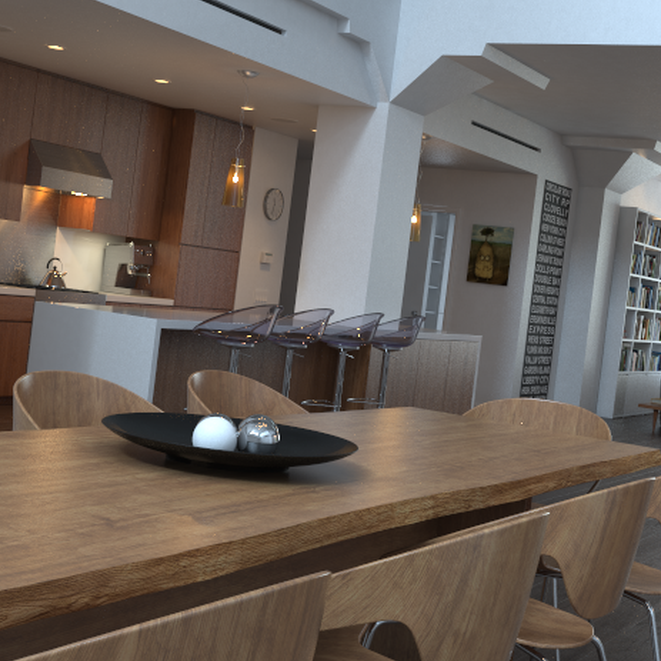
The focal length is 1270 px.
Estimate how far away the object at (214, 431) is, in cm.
282.7
